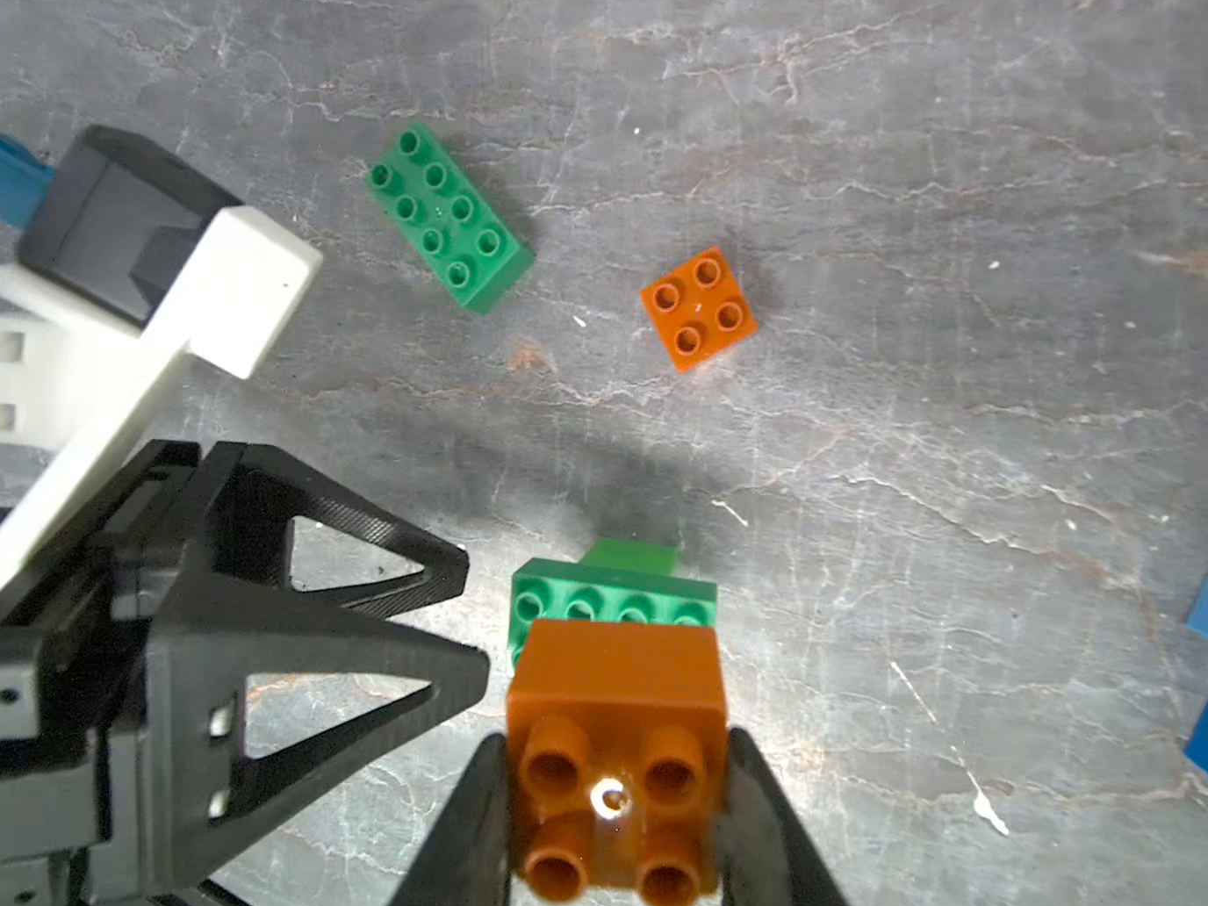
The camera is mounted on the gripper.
**Question:** How long is the green brick near (x=430, y=199), measured along its longest visible side, in meters?
**Answer:** 0.069

**Question:** Looking at the small orange brick near (x=693, y=302), how wide is it, in meters?
**Answer:** 0.031

**Question:** How far should the jaws open to grab the green brick near (x=430, y=199), in meters?
**Answer:** 0.031

**Question:** Measure the orange-brown brick near (x=617, y=693) to the small orange brick near (x=693, y=302), straight line. Give it in meters.
**Answer:** 0.147

**Question:** Identify the one closer to the camera: the small orange brick near (x=693, y=302) or the orange-brown brick near (x=617, y=693).
**Answer:** orange-brown brick

